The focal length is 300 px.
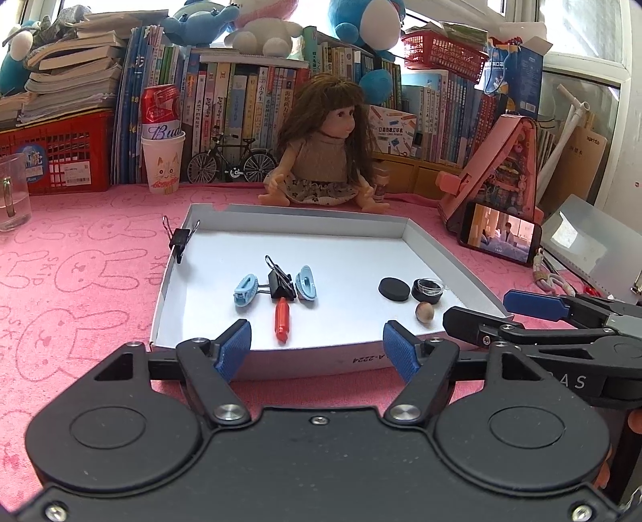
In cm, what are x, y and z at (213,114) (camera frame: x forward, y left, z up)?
(49.8, 20.0, 26.2)

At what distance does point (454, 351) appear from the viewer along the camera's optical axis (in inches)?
3.50

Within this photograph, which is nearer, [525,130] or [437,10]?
[525,130]

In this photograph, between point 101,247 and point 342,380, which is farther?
point 101,247

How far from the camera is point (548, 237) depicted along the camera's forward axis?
1.823 feet

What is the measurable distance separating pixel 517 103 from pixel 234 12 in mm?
732

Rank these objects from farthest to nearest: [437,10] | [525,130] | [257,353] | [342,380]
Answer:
1. [437,10]
2. [525,130]
3. [342,380]
4. [257,353]

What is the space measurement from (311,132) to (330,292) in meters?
0.297

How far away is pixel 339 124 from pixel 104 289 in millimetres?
409

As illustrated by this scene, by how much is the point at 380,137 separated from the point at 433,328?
0.449 m

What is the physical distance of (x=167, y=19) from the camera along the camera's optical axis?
38.1cm

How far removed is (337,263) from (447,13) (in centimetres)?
83.9

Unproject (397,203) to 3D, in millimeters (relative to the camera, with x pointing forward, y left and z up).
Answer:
(618, -166, 106)

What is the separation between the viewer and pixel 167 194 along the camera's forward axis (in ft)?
1.509

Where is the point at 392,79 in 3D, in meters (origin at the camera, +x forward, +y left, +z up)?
(0.587, -0.168, 0.395)

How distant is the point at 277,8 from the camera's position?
0.466 m

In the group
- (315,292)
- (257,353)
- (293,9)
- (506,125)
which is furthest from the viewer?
(293,9)

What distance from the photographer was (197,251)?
1.007 ft

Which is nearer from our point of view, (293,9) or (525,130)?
(525,130)

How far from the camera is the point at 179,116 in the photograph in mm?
410

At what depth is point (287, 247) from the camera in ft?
1.159

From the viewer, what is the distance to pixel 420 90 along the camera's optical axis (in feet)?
1.857

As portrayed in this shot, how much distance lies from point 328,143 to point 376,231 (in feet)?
0.580
